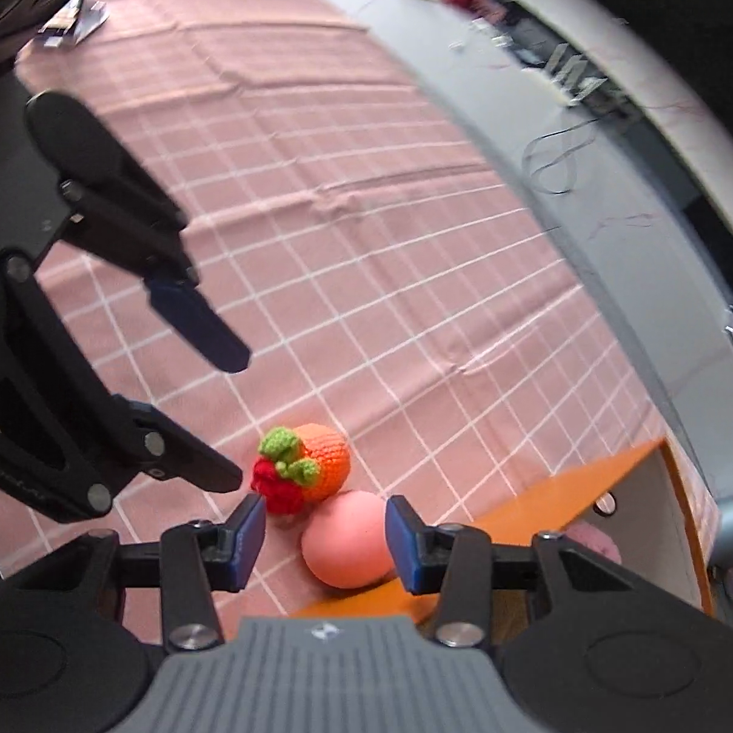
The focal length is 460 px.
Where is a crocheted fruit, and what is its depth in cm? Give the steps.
Location: (323, 444)
Edge pixels: (319, 425), (330, 496)
Apparent size = √((330 - 319)² + (496 - 425)²) = 72 px
Actual size ≈ 3.9 cm
Depth = focal length · actual size / apparent size = 460 · 3.9 / 72 = 24.9 cm
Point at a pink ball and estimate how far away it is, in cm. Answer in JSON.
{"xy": [343, 540], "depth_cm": 21.8}
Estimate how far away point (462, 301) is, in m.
0.38
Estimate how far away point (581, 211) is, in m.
1.22
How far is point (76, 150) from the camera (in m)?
0.12
